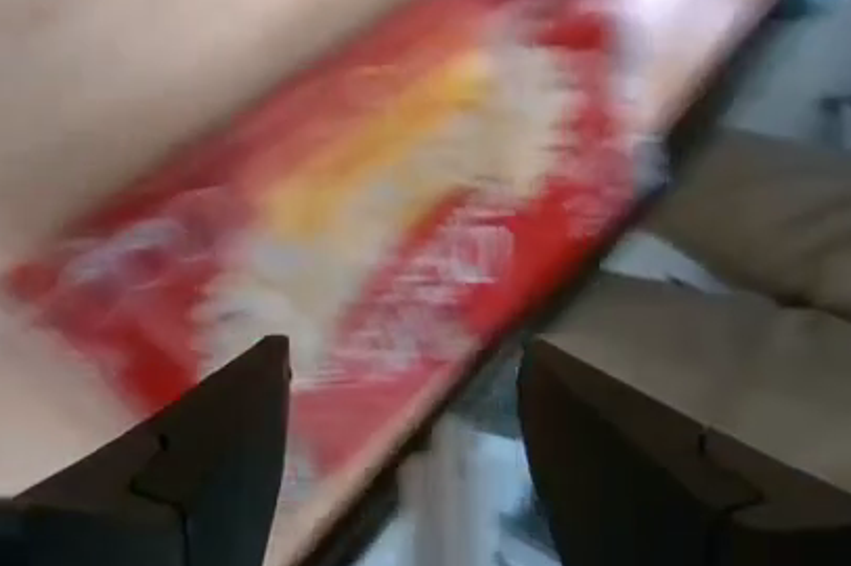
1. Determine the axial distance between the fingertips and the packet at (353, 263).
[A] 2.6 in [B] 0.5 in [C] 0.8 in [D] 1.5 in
A
